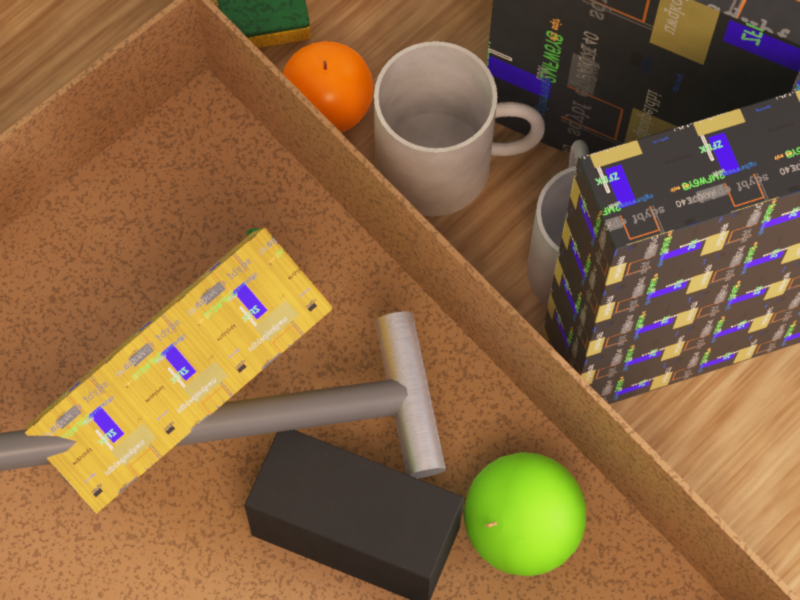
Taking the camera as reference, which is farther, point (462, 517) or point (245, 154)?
point (245, 154)

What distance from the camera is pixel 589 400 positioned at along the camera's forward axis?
1.357 meters

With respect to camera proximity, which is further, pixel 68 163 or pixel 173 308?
pixel 68 163

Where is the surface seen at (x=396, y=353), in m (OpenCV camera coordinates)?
(-0.002, 0.036, 1.387)

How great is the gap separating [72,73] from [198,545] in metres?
0.384

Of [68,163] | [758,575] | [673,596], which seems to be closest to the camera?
[758,575]

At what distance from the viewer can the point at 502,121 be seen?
1542mm

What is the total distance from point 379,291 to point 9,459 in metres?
0.322

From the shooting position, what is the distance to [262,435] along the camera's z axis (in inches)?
57.43

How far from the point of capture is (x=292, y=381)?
4.833 feet

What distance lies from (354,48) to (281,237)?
0.166 metres

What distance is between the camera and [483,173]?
150.0cm

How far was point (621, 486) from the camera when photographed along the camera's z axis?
1.433m

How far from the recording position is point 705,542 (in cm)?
136.5

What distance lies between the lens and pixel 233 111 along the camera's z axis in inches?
60.98

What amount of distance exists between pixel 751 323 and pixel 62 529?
1.632 feet

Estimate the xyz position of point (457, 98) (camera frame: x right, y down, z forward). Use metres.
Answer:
(0.042, -0.149, 1.515)
